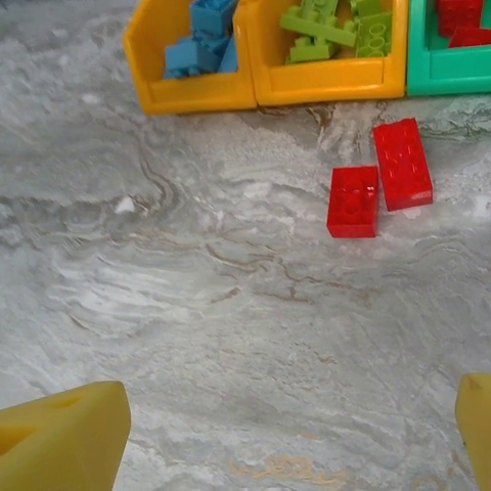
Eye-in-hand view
Direction to move the gripper sideways, away from the lime green plastic brick at pixel (314, 26): left.
As viewed by the camera, the gripper fingers sit, relative to the orange rectangular plastic bin at pixel (160, 20), on the right.
Since the lime green plastic brick at pixel (314, 26) won't move, the blue lego at pixel (212, 15) must go to the right in the image to meet it.
